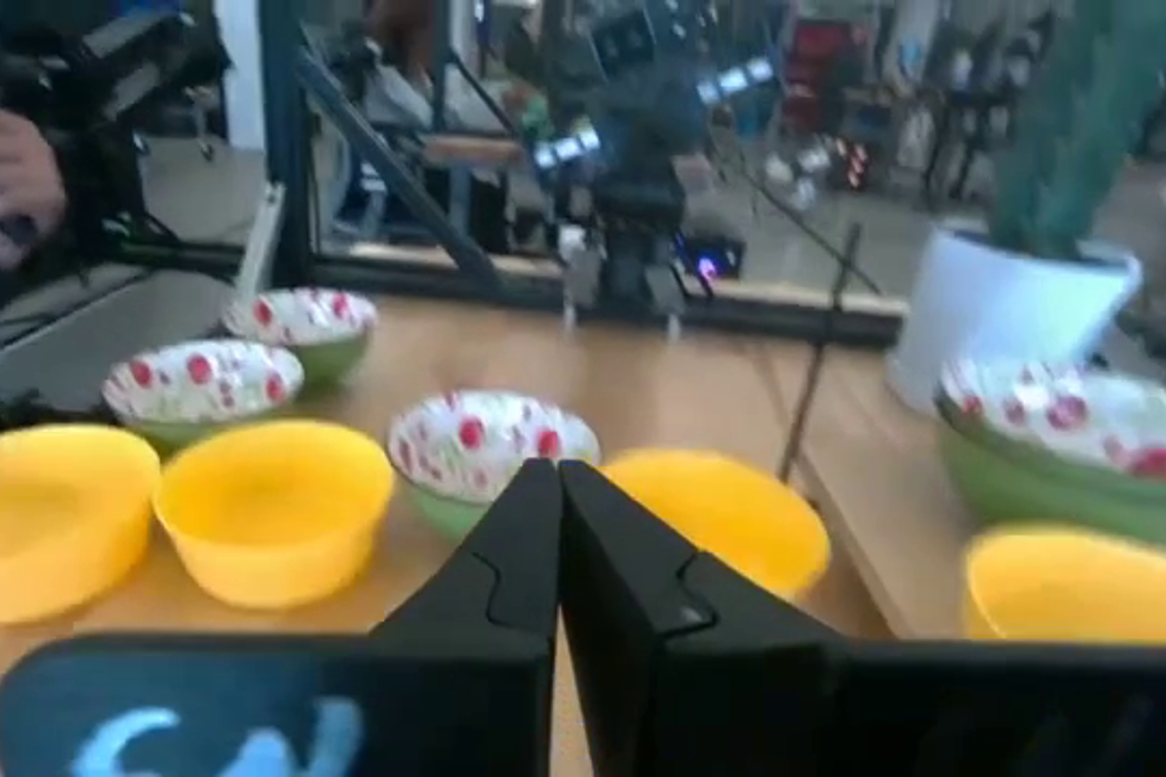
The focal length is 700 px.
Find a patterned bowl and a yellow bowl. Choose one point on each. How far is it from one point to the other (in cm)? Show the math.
Patterned bowl: pixel (197, 387), depth ≈ 48.5 cm
Yellow bowl: pixel (9, 527), depth ≈ 37.4 cm
Offset across the image ≈ 9.5 cm
Depth offset = 48.5 − 37.4 = 11.1 cm
Straight-line distance = √(offset across the image² + depth offset²) = √(9.5² + 11.1²) = 14.6 cm
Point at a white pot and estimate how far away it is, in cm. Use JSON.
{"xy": [1013, 305], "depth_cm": 50.7}
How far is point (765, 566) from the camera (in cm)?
35.7
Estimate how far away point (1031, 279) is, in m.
0.495
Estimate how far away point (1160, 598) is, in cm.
28.4
